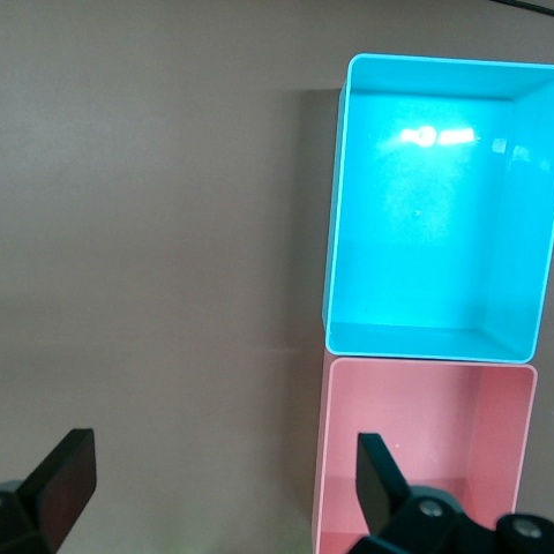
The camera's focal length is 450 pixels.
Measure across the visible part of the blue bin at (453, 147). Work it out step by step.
True span ≈ 32.0 cm
Edge pixels: (439, 358), (462, 60)
Span in the image = sqrt((462 - 439)^2 + (358 - 60)^2) = 299 px
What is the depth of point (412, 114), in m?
0.556
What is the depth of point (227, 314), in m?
0.599
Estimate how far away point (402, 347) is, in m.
0.527
